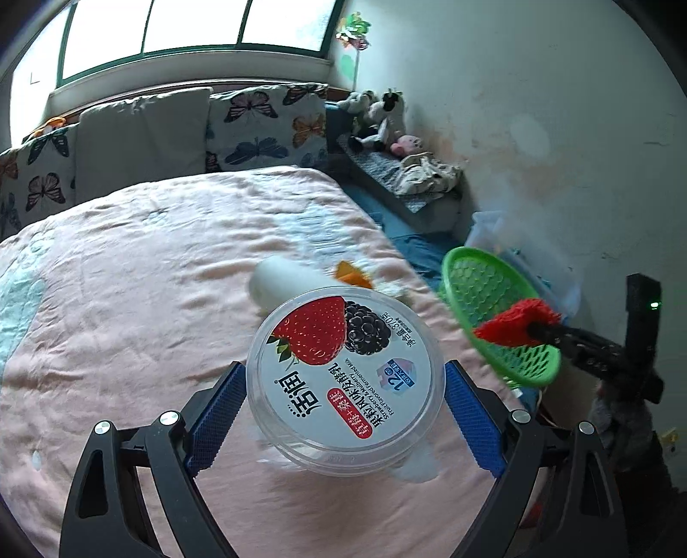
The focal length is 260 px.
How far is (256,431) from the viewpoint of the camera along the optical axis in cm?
17.7

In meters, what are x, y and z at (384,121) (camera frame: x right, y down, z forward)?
(0.200, -0.822, 1.073)

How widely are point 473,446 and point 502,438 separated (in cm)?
1.7

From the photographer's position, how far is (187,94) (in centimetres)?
65.7

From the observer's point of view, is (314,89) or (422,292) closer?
(422,292)

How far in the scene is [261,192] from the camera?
40.7cm

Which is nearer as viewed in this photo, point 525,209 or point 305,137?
point 525,209

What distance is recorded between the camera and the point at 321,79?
1.484m

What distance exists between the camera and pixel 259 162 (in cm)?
95.4

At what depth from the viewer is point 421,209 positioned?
0.974m

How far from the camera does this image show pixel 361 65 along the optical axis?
47.13 inches

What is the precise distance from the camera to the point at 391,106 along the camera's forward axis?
1026 millimetres

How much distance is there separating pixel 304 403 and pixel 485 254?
46.4cm

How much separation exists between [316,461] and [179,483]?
5.6cm

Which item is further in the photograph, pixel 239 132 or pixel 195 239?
pixel 239 132

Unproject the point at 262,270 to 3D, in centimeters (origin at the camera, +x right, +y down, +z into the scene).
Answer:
(-7.0, -1.9, 22.6)

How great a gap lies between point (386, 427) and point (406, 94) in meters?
1.496
